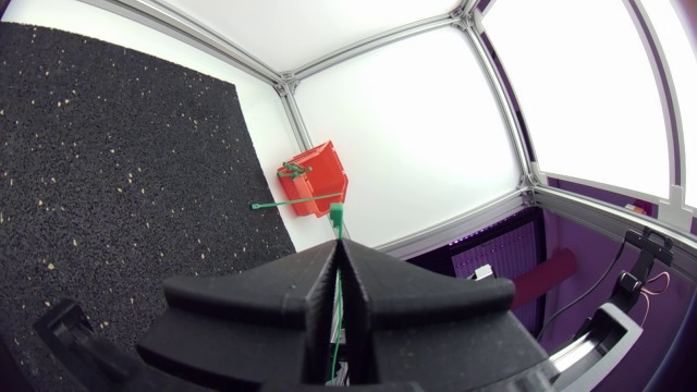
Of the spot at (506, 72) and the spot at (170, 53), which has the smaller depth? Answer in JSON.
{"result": "spot at (170, 53)"}
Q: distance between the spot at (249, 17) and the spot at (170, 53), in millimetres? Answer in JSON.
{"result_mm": 224}
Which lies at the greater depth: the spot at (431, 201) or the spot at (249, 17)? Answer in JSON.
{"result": "spot at (431, 201)"}
